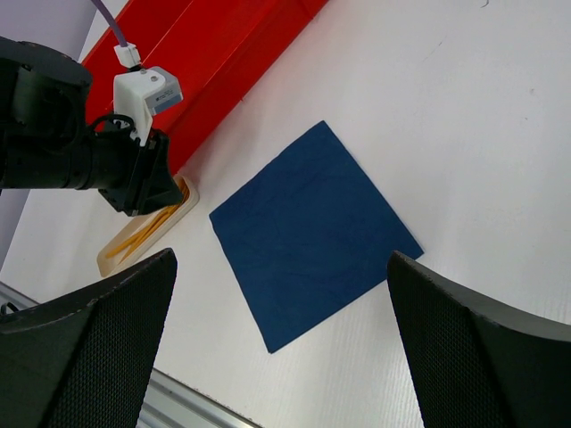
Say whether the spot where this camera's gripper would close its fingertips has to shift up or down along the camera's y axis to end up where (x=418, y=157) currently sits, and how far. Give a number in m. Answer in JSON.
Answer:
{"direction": "up", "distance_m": 0.076}

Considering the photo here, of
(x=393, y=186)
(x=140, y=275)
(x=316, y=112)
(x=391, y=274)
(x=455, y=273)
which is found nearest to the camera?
(x=140, y=275)

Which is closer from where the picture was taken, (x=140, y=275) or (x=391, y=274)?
(x=140, y=275)

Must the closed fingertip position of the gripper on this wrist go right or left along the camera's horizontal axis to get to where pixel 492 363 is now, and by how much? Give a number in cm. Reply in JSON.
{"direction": "right", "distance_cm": 4.6}

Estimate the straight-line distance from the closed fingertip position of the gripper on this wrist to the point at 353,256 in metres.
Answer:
0.230

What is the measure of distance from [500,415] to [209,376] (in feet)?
1.318

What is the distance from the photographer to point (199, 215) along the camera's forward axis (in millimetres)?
484

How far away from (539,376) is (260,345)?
1.191 feet

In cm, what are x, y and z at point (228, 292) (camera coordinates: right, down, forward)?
(-7.2, 9.8, 43.2)

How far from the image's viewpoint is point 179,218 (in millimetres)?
498

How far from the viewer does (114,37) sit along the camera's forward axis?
0.592 meters

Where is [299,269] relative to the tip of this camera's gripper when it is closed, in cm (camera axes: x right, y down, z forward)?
(1.7, 4.5, 24.3)

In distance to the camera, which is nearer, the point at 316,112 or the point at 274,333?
the point at 274,333

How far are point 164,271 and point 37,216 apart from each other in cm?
71.9

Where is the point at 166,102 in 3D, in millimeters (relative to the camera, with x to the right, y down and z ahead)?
(-119, -110, 343)

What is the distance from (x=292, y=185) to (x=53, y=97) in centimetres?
24.9

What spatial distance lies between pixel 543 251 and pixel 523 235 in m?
0.019

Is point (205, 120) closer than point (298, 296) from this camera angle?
No

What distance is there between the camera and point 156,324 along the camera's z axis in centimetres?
12.7

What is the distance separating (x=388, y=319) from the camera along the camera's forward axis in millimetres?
337

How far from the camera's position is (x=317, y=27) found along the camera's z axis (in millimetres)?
466

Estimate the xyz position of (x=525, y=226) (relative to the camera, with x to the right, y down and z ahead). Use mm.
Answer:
(208, 11, 302)

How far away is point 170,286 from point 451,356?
0.104 meters

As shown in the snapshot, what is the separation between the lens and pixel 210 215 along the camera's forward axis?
18.67 inches

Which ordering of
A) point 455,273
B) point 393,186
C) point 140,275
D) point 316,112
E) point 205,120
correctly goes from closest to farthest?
point 140,275
point 455,273
point 393,186
point 316,112
point 205,120

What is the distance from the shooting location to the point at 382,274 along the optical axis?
0.348 meters

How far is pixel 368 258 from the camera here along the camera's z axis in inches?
14.11
